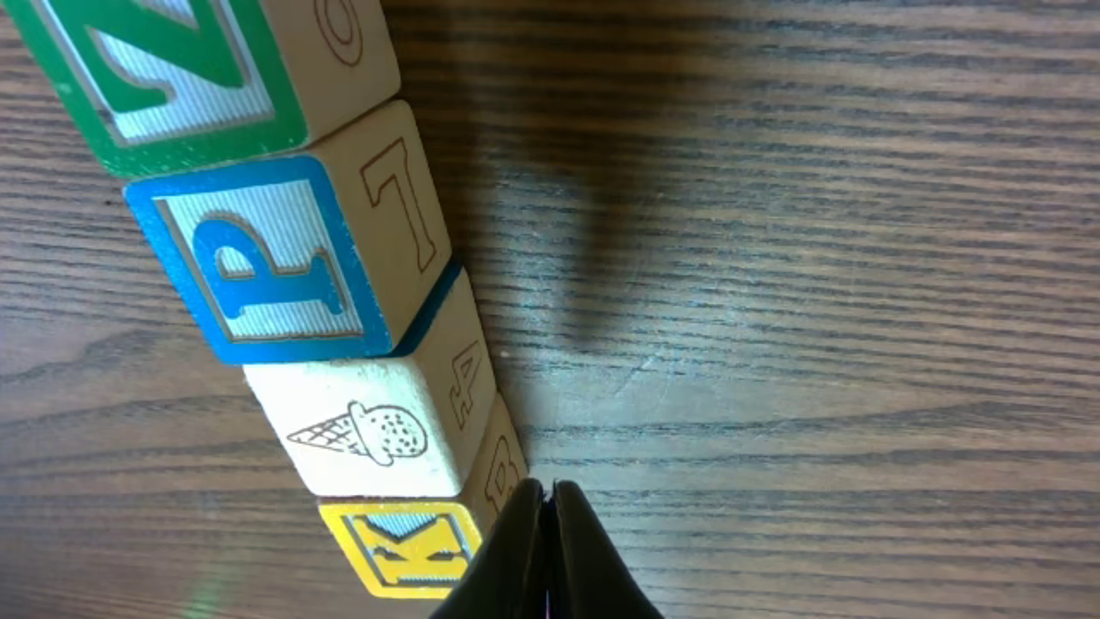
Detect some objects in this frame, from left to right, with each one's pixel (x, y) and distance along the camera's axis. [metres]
wooden alphabet block: [152, 86]; 0.063 m
wooden alphabet block: [330, 250]; 0.072 m
wooden alphabet block: [399, 549]; 0.107 m
wooden alphabet block: [409, 422]; 0.088 m

